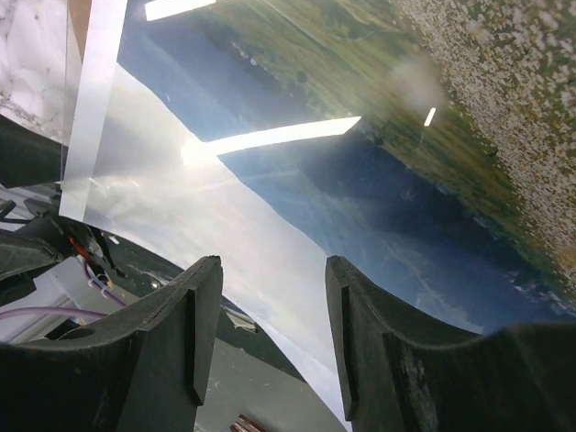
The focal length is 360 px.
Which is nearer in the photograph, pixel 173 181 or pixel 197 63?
pixel 197 63

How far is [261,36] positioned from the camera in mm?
146

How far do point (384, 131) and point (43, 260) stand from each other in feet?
0.615

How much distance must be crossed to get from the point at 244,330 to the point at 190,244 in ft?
0.309

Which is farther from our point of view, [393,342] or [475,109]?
[475,109]

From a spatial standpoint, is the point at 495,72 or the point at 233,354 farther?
the point at 233,354

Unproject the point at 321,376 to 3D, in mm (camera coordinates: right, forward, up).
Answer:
(26, 273, -122)

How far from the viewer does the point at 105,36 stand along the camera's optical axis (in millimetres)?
204

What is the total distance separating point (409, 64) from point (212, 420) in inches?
25.23

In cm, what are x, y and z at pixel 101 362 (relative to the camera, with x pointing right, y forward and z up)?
(-2.8, 5.3, -2.2)

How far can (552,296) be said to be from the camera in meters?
0.133

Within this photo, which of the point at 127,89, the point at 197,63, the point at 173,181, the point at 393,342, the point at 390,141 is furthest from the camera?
the point at 173,181

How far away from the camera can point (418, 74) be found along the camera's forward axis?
119 mm

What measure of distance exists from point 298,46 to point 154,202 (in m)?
0.185

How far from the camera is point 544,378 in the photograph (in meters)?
0.030

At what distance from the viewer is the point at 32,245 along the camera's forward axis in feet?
0.617

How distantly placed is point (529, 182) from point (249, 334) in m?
0.256

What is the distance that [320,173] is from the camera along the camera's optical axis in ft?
0.549

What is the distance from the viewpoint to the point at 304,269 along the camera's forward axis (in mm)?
214

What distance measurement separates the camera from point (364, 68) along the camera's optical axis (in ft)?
0.421

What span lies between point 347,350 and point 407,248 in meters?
0.072

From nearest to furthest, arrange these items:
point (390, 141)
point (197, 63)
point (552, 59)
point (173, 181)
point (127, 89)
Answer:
point (552, 59), point (390, 141), point (197, 63), point (127, 89), point (173, 181)

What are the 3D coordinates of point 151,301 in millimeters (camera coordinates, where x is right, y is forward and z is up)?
(-36, 95, -23)
